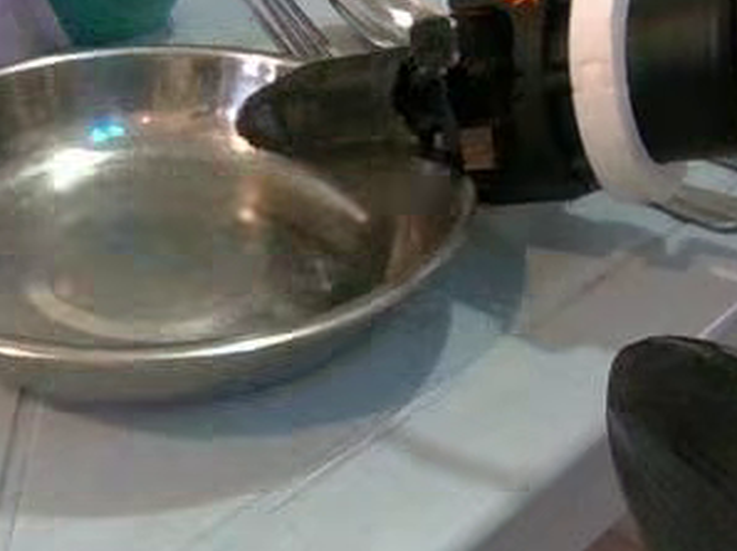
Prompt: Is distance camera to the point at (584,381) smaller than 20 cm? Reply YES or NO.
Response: NO

